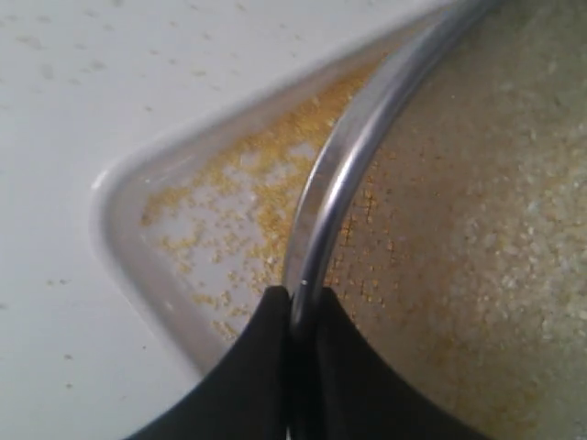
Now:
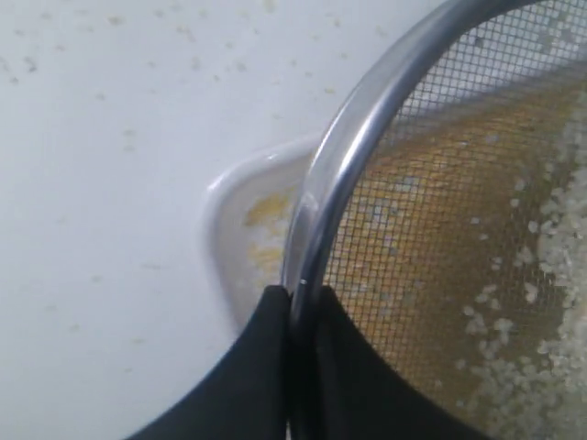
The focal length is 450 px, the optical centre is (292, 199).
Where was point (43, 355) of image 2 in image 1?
out of view
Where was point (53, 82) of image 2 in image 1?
out of view
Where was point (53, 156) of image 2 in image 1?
out of view
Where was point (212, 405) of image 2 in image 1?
on the gripper
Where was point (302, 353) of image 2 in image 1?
on the gripper
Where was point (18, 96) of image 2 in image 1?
out of view
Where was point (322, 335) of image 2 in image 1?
on the gripper
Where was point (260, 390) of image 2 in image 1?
on the gripper
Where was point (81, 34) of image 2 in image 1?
out of view
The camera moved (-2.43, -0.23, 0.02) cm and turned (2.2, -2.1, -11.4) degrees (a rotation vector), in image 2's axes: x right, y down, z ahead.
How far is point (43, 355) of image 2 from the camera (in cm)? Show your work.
Same point in image 1: out of view, so can't triangulate
Estimated depth ≈ 16.9 cm
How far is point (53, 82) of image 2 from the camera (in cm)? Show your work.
Same point in image 1: out of view, so can't triangulate
Estimated depth ≈ 15.4 cm
